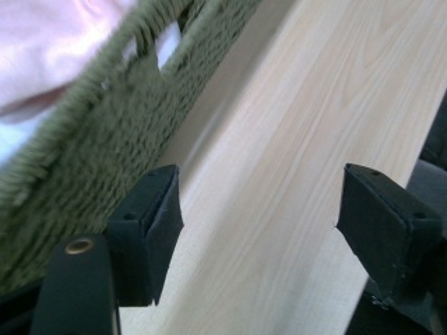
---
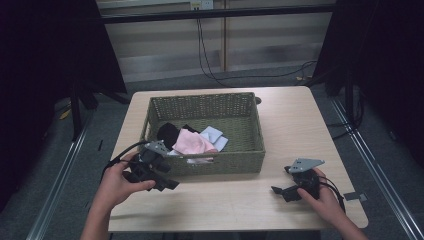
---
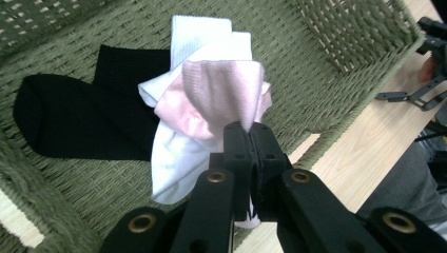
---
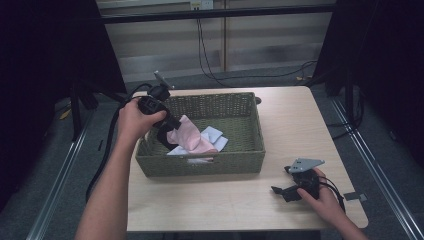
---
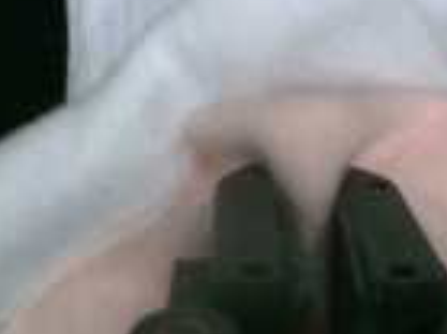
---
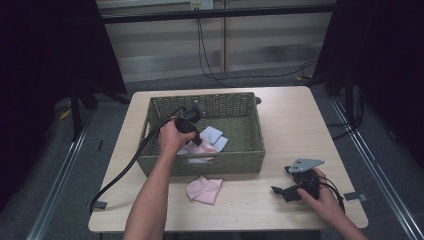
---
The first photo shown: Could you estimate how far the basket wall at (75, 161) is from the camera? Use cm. I'd estimate 11.0 cm.
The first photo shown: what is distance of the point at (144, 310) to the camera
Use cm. That's 19.0 cm.
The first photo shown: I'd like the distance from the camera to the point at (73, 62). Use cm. It's 18.0 cm away.
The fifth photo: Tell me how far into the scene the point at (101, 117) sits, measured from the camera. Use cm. 10.2 cm from the camera.
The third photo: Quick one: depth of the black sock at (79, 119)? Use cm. About 22.2 cm from the camera.
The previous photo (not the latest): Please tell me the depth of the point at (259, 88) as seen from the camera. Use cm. Around 9.0 cm.
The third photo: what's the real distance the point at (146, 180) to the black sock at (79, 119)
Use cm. They're about 9.0 cm apart.
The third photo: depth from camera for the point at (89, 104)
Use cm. It's 21.9 cm away.
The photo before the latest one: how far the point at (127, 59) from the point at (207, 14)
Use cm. roughly 1.3 cm
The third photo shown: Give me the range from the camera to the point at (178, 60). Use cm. Approximately 25.5 cm.
